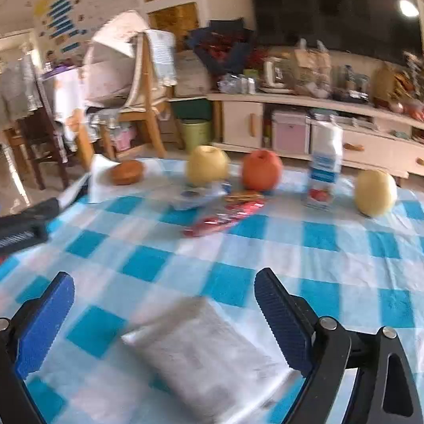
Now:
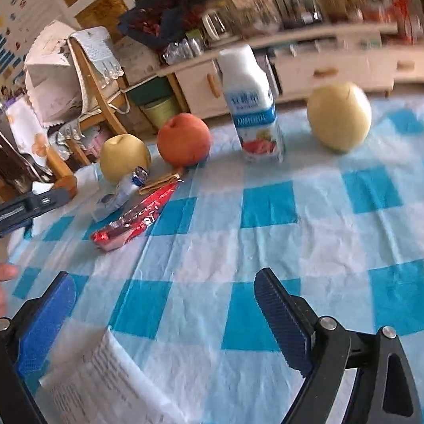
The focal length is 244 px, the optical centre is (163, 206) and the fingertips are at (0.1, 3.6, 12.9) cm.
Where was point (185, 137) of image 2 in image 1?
[269, 169]
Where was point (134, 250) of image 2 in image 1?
[218, 241]
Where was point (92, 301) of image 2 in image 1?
[178, 273]
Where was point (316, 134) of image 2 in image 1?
[357, 200]
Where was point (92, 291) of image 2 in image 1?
[178, 266]
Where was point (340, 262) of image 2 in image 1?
[363, 280]
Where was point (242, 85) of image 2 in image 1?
[326, 151]
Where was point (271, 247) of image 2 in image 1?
[322, 262]
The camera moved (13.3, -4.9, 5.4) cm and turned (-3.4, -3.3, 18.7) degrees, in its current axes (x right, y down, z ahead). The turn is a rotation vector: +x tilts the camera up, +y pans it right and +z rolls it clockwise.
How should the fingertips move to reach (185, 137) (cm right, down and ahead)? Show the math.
Match in image 1: (269, 169)
Lens distortion: too large to triangulate
Depth by eye: about 30.5 cm
Right of the camera: about 2.9 cm
Down from the camera: about -9.0 cm
From the fingertips = (right, down, depth) - fingertips = (2.9, -9.0, 30.5) - (0.1, 3.6, 12.9) = (2.8, -12.6, 17.6) cm
Is that point where the fingertips would close? no
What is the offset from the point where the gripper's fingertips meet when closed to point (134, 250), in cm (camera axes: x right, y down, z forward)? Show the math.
Match in image 1: (218, 241)
Lens distortion: small
Without the rotation = (218, 241) rotated by (3.4, 3.3, -18.7) degrees = (239, 205)
Shift in x = 239 - 134 = 105 px
Pixels from centre = 239 - 163 = 76 px
Depth = (focal length * move right - pixels from centre * move ahead) / shift = (244 * 13.3 - 76 * 5.4) / 105 = (3245.2 - 410.4) / 105 = 2834.8 / 105 = 27.0 cm
Right of the camera = (x - centre x) * depth / focal length = (134 - 163) * 27.0 / 244 = -3.2 cm
Down from the camera = (y - centre y) * depth / focal length = (250 - 206) * 27.0 / 244 = 4.9 cm
From the fingertips = (right, down, depth) - fingertips = (-3.2, 4.9, 27.0) - (0.1, 3.6, 12.9) = (-3.3, 1.3, 14.1) cm
Is that point where the fingertips would close? no
